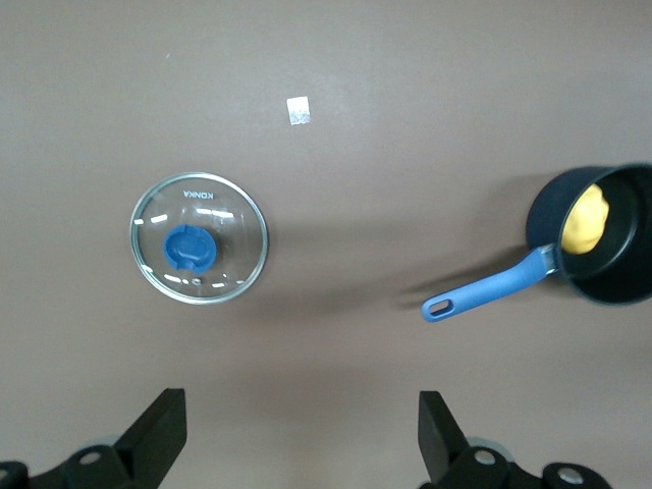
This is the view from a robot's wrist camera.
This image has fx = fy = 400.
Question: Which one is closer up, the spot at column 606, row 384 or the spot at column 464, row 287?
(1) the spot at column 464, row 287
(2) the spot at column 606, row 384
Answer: (1)

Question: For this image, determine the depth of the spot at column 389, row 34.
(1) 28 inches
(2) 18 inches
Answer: (2)

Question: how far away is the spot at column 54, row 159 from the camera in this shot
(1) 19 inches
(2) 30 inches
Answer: (1)

